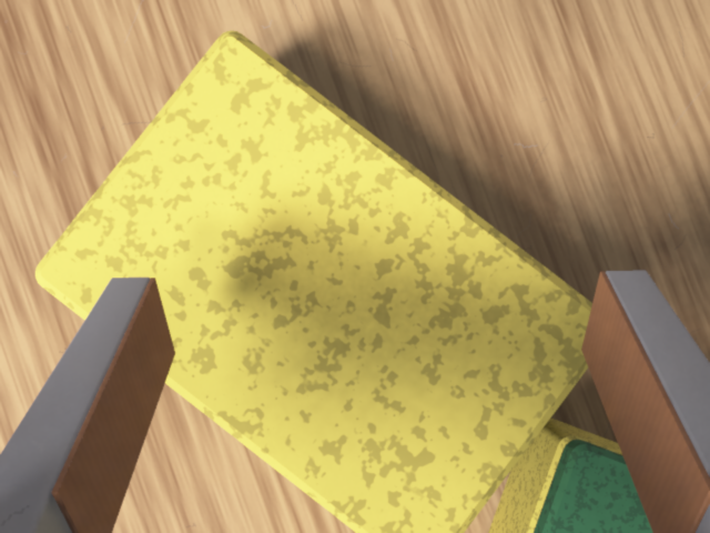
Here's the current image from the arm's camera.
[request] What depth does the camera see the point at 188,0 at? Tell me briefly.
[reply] It's 154 millimeters away.
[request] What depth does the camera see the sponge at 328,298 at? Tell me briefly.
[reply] It's 123 millimeters away.
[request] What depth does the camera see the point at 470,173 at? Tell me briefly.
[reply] It's 153 millimeters away.
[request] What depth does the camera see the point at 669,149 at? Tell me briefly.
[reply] It's 154 millimeters away.
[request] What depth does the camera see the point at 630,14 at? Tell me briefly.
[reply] It's 155 millimeters away.
